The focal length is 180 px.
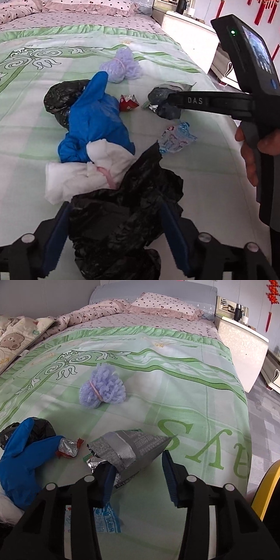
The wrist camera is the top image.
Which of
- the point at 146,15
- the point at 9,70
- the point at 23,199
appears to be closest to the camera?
the point at 23,199

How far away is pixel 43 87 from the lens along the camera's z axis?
0.252 metres

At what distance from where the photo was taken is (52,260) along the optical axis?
59 mm

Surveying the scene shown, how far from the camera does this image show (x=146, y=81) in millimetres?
323

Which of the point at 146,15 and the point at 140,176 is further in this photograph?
the point at 146,15

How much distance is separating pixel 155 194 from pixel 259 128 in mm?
105

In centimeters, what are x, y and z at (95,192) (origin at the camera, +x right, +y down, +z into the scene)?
(-2.9, 3.5, 11.2)

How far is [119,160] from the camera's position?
5.35 inches

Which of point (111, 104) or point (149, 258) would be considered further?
point (111, 104)

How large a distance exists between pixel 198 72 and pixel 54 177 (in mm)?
429

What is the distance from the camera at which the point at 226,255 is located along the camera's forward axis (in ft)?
0.206

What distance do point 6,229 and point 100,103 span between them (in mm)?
151

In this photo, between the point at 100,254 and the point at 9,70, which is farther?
the point at 9,70

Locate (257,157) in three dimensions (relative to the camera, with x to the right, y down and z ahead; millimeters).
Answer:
(122, 13, 150)

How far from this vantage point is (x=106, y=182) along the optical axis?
0.422 feet

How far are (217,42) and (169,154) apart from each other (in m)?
1.341

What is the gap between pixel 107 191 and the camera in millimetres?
116

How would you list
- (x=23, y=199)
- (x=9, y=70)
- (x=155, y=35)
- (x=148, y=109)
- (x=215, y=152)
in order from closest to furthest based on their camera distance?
(x=23, y=199), (x=215, y=152), (x=148, y=109), (x=9, y=70), (x=155, y=35)

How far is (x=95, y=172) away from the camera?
0.130m

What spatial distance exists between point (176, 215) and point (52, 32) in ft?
2.557

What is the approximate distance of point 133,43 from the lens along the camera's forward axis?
50.5 cm

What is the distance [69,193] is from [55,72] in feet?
0.896

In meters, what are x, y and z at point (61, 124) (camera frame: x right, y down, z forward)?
(-0.087, -0.019, 0.181)
